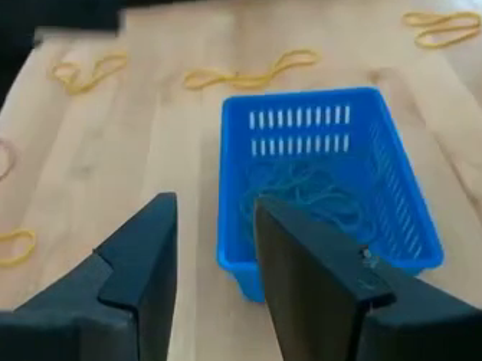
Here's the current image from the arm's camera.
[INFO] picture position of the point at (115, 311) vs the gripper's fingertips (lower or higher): lower
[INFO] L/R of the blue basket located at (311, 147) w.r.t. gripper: right
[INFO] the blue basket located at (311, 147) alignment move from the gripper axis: 9.4 cm right, 7.3 cm down
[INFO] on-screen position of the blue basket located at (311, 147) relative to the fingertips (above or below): above
